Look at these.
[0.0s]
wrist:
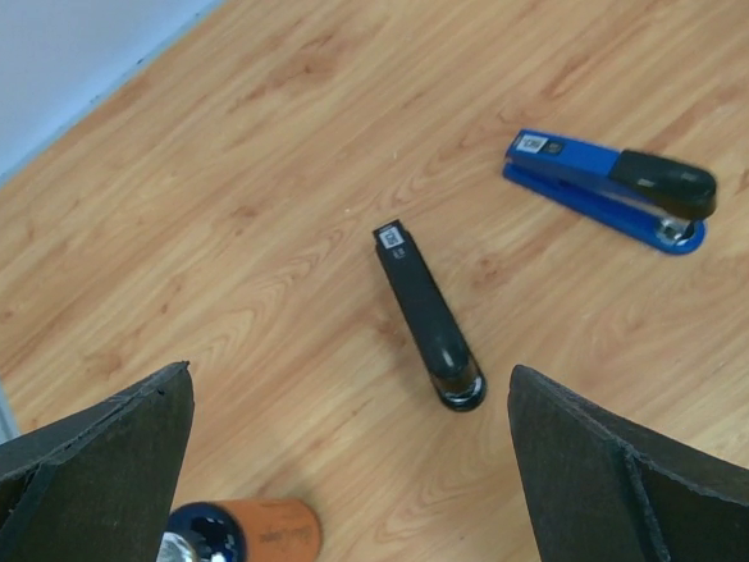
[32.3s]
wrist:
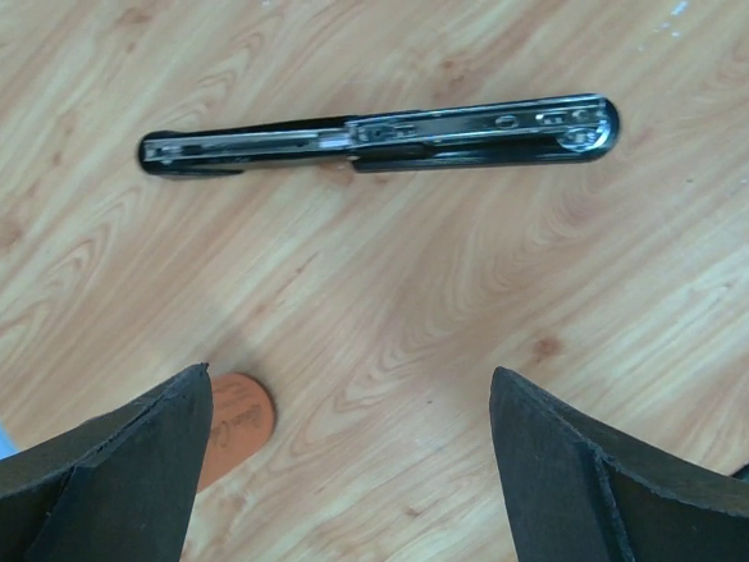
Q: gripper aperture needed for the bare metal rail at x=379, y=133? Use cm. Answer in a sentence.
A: Width-wise, the bare metal rail at x=379, y=133 comes in at 3.4 cm.
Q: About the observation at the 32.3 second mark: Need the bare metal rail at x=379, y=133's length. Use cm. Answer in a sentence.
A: The maximum extent of the bare metal rail at x=379, y=133 is roughly 28.5 cm.
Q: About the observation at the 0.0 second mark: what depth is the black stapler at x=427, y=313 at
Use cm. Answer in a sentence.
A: Measured from the camera, the black stapler at x=427, y=313 is 36.9 cm away.
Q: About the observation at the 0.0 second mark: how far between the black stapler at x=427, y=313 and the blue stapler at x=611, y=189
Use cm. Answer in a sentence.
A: The distance separating the black stapler at x=427, y=313 and the blue stapler at x=611, y=189 is roughly 15.6 cm.
